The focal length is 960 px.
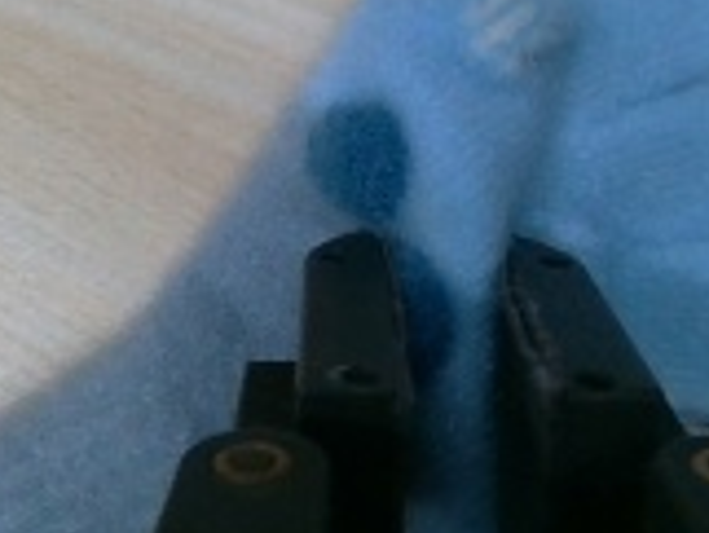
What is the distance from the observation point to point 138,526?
0.310 feet

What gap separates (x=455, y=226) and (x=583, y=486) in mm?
29

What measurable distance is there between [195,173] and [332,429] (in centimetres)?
5.2

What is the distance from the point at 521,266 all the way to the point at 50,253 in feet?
0.197

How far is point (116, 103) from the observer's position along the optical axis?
0.117 meters

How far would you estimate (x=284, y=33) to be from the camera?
115mm

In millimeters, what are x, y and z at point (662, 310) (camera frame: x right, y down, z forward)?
(29, 4, 92)

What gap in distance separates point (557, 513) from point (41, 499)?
0.169 feet

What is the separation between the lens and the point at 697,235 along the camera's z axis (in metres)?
0.092

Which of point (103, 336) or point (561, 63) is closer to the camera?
point (561, 63)

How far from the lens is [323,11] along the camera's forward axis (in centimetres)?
11.5

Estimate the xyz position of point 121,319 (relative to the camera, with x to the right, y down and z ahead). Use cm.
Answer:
(-2.7, 0.6, 11.2)

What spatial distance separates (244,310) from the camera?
3.70 inches

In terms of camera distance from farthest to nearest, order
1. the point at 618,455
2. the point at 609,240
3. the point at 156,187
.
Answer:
1. the point at 156,187
2. the point at 609,240
3. the point at 618,455

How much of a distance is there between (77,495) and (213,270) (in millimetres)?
27

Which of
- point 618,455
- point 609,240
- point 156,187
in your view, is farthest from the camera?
point 156,187

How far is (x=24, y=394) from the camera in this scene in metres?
0.117

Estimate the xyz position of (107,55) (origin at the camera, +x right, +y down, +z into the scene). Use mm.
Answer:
(-31, -26, 117)

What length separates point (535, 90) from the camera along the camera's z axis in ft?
0.299

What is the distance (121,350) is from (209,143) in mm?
28

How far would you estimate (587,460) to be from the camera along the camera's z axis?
7.3 cm

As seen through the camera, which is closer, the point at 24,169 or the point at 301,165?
the point at 301,165

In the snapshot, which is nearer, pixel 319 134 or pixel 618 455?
pixel 618 455
